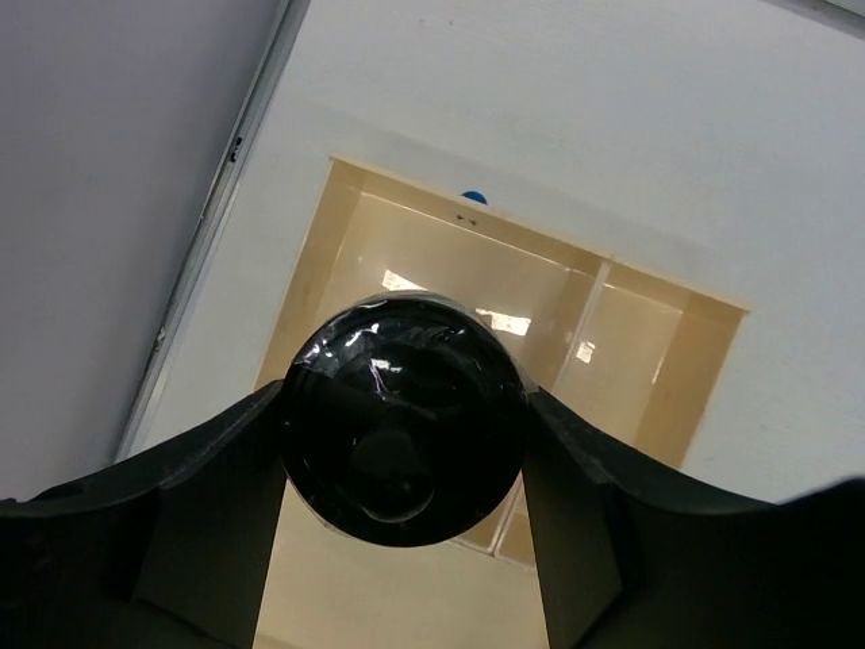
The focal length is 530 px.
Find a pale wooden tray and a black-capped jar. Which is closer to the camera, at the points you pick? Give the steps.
Pale wooden tray: at (692, 392), depth ≈ 28.1 cm
Black-capped jar: at (402, 421), depth ≈ 11.4 cm
Depths: 11.4 < 28.1
Closer: black-capped jar
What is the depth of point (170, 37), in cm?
27.8
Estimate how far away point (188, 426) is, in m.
0.356
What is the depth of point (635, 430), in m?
0.334
